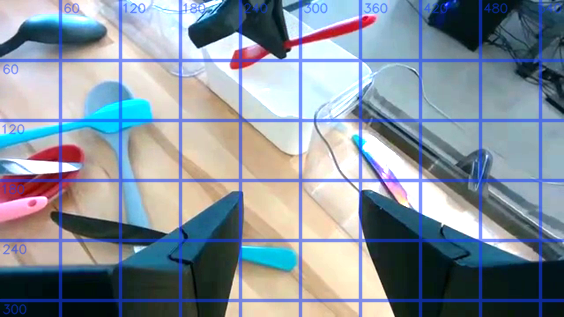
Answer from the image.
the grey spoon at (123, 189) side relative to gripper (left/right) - Left
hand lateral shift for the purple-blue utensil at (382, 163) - 122 millimetres to the right
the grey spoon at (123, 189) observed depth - 293 millimetres
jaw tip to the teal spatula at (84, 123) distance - 311 millimetres
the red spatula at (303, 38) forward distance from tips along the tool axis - 258 millimetres
